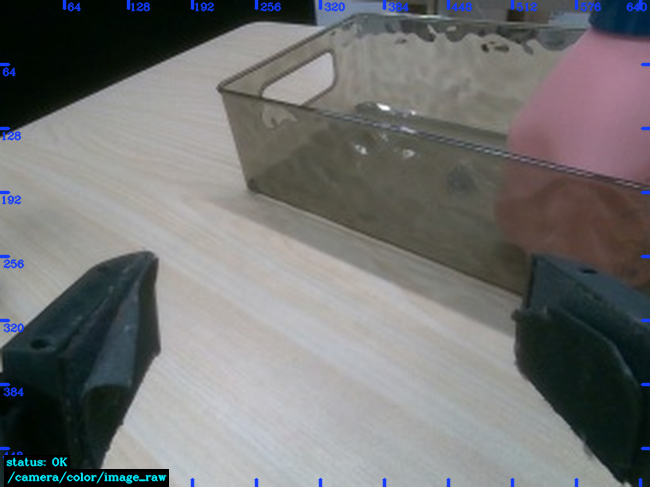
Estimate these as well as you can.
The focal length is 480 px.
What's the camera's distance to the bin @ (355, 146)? 246 millimetres
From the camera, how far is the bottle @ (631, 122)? 175 millimetres
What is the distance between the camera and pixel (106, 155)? 417 millimetres
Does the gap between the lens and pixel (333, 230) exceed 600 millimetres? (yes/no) No
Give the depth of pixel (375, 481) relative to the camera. 181 millimetres
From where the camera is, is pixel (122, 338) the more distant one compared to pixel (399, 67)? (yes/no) No
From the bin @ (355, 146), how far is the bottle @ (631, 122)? 116 millimetres
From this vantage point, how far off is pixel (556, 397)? 89 millimetres
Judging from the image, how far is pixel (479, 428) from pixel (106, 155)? 373 millimetres
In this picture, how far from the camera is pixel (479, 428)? 193 millimetres
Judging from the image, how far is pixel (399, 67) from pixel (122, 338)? 353 millimetres
